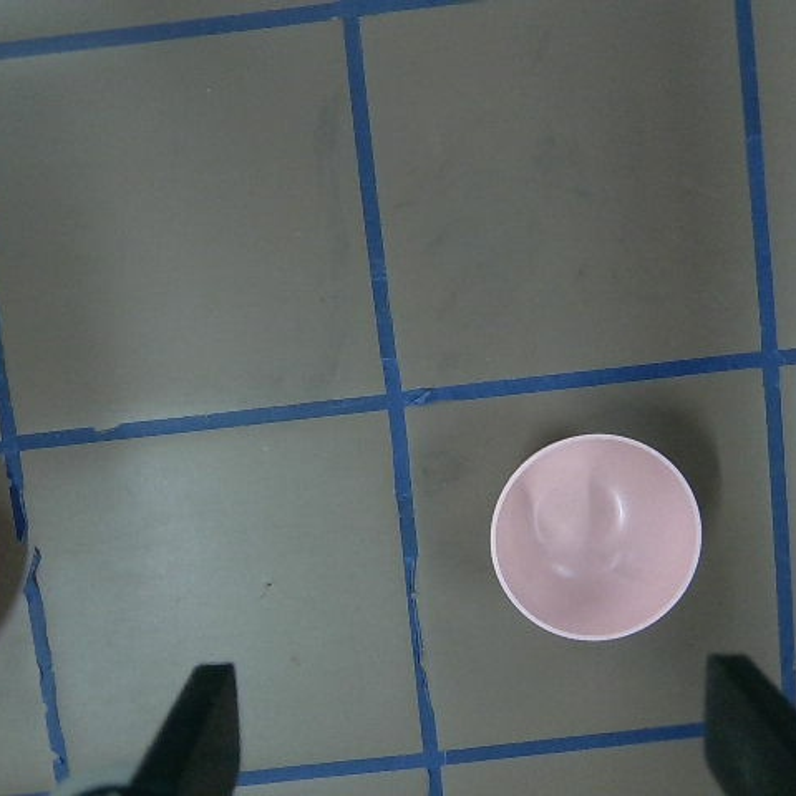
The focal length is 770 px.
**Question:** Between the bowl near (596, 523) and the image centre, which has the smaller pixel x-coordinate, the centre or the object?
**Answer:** the centre

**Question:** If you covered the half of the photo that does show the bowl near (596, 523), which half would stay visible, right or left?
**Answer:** left

